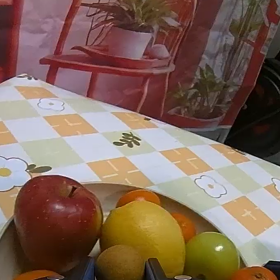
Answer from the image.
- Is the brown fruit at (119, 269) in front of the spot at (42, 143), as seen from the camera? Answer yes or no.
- Yes.
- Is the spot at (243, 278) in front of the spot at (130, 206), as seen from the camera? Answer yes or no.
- Yes.
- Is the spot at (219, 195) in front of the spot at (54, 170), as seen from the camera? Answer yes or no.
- No.
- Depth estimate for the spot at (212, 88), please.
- About 116.8 centimeters from the camera.
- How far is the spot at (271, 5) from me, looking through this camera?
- Around 108.8 centimeters.
